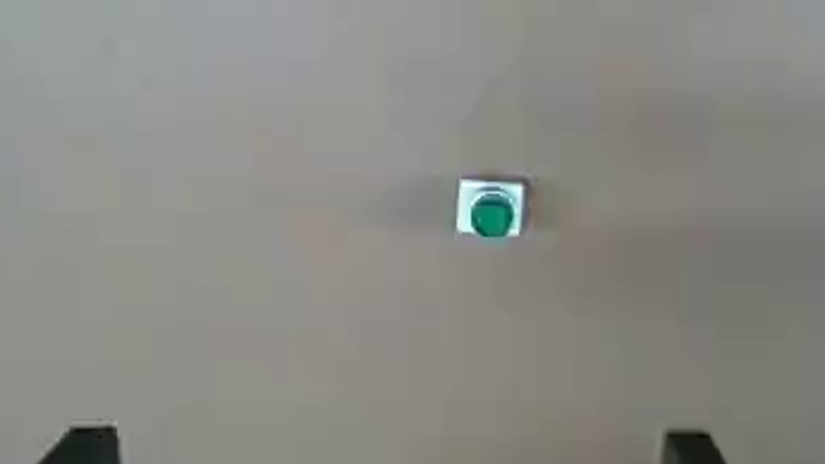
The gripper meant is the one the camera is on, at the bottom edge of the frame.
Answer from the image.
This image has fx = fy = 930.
Input: Is 68 cm more than the distance from the fingertips to the green switch near x=491, y=214? (Y/N)
Output: Y.
